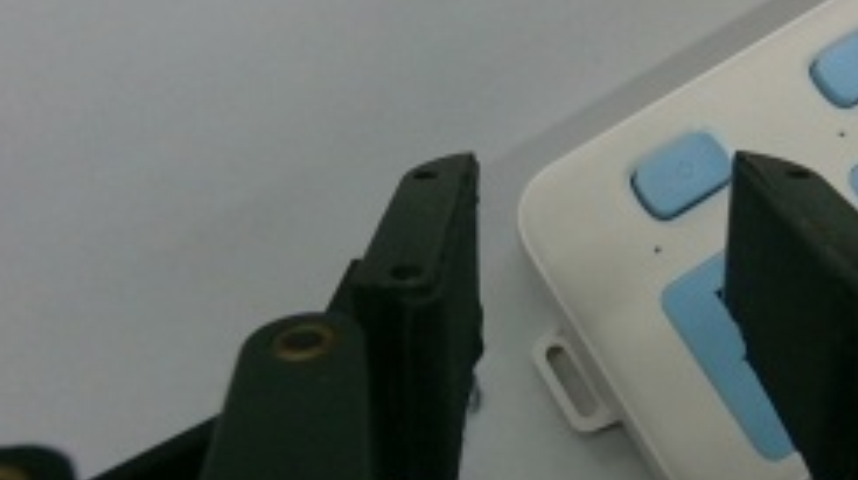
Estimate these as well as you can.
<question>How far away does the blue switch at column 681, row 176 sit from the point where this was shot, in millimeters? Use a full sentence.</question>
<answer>Measured from the camera, the blue switch at column 681, row 176 is 145 millimeters away.</answer>
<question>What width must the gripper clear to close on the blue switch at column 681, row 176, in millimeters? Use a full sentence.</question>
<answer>A gripper closing on the blue switch at column 681, row 176 needs an opening of about 12 millimeters.</answer>
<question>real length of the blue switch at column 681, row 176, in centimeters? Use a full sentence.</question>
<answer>The overall length of the blue switch at column 681, row 176 works out to 1.8 centimeters.</answer>
